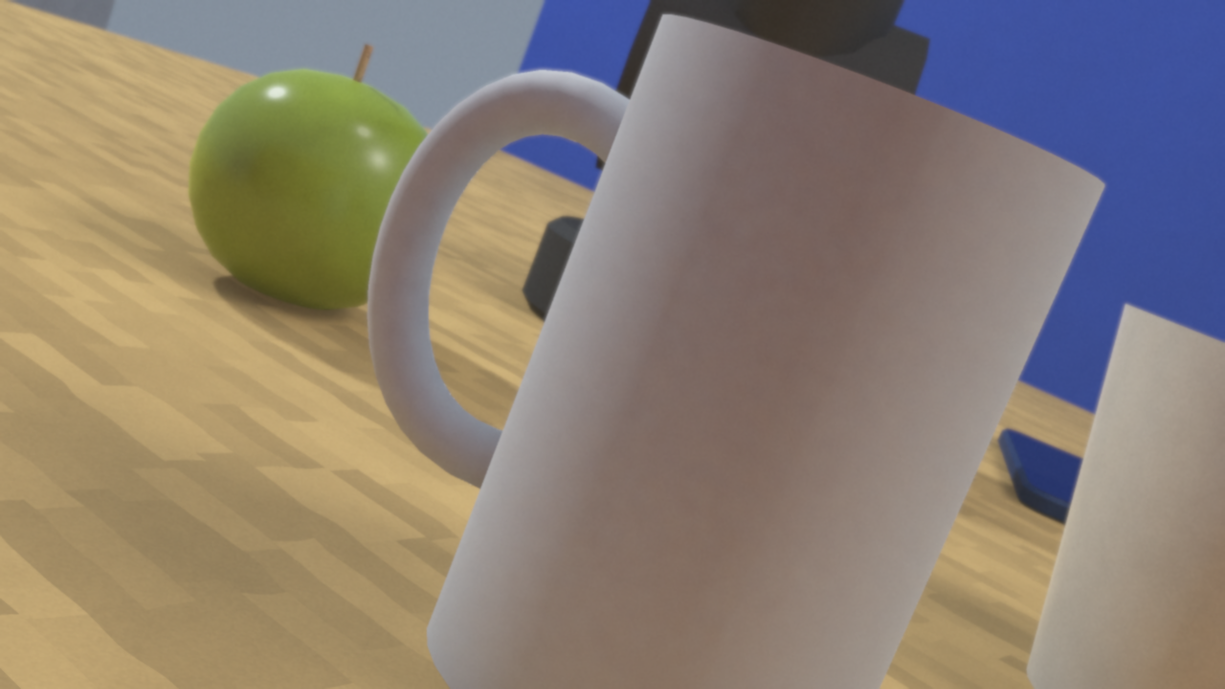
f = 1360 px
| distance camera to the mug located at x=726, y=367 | 16.6 cm |
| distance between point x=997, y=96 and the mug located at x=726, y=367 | 94.6 cm |
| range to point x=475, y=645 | 18.5 cm |
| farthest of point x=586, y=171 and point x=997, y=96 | point x=586, y=171 |
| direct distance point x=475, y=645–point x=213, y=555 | 4.3 cm |
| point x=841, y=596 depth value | 17.4 cm |
